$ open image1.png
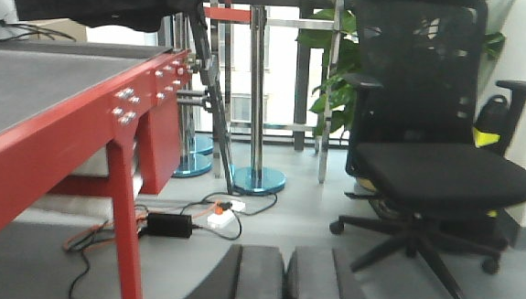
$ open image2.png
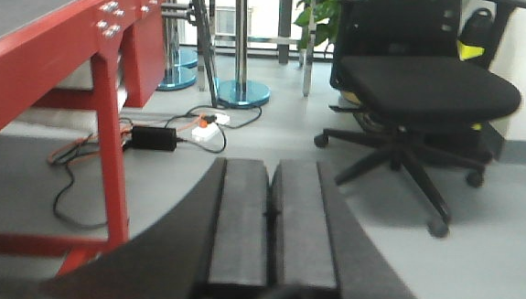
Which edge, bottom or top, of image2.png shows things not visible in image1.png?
Bottom.

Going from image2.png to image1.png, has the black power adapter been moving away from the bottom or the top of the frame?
The top.

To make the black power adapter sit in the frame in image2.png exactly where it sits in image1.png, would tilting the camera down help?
No.

